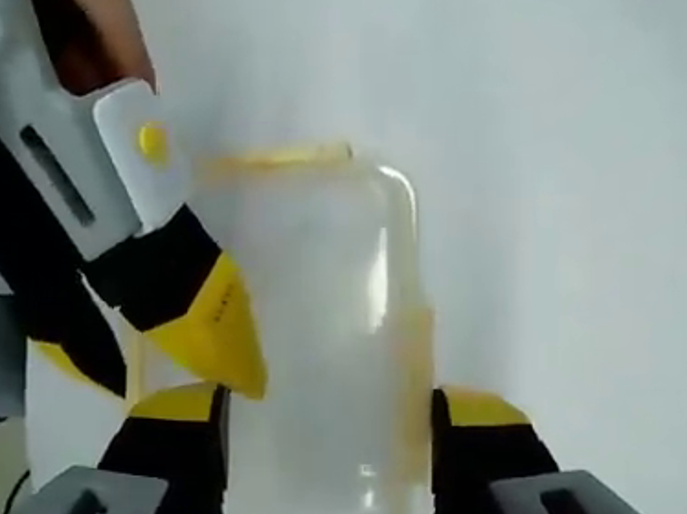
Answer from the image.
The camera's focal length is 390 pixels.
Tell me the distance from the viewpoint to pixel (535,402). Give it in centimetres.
17.6 cm
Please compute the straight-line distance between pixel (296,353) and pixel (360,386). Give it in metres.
0.038 m
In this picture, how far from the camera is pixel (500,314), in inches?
7.5 in
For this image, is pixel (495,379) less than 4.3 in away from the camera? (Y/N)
N
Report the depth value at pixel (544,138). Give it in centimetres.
20.4 cm
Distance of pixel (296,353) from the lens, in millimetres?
202 mm
